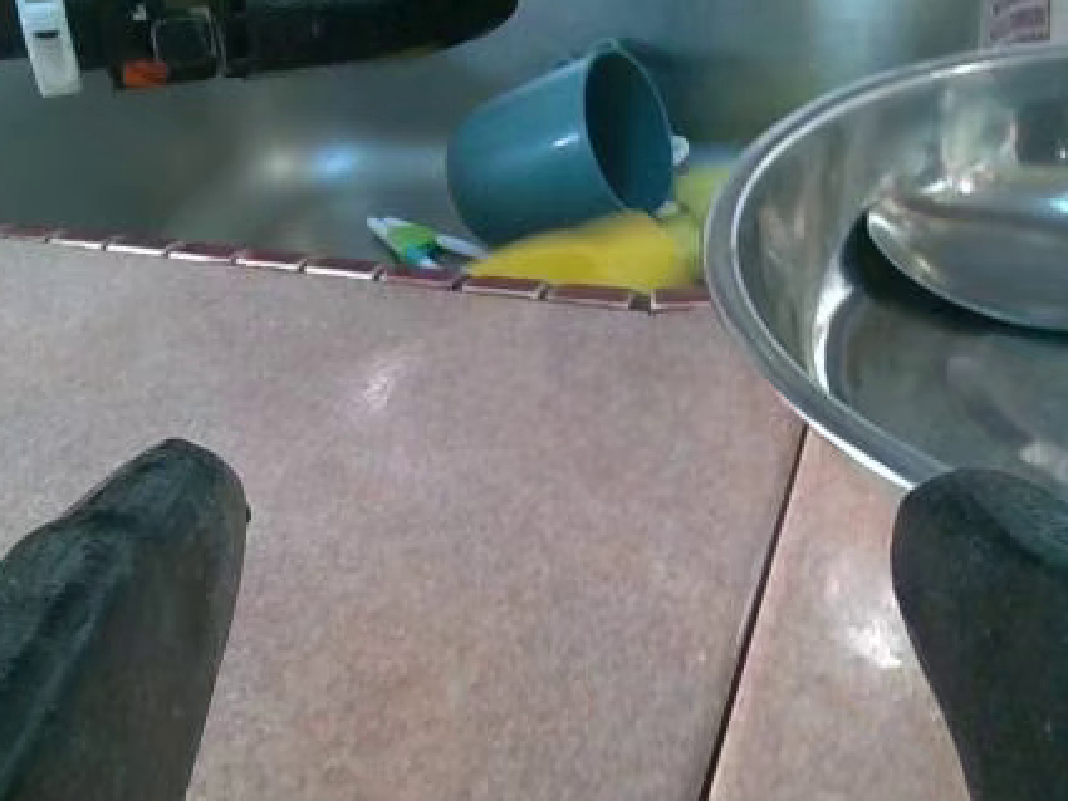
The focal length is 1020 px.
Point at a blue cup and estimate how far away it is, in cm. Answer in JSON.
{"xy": [569, 146], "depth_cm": 44.5}
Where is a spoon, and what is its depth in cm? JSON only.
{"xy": [1059, 264], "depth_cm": 18.9}
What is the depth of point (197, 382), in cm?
21.3
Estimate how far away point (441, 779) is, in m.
0.137
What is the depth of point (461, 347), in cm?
20.9
